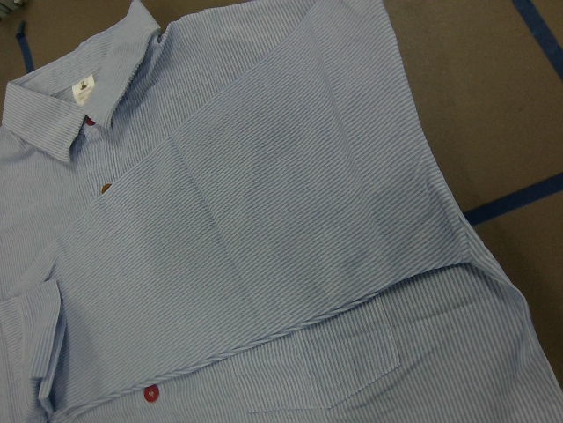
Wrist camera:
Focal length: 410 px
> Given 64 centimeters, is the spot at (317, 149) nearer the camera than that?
Yes
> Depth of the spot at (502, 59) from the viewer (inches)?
About 10.6 inches from the camera.
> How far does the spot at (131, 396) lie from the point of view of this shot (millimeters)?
Roughly 305 millimeters from the viewpoint.
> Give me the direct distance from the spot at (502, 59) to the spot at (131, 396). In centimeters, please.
Straight line: 35.5 centimeters.
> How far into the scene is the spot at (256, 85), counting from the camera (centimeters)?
Estimated at 32.1 centimeters.
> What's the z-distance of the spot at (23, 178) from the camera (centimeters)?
38.8 centimeters or so.
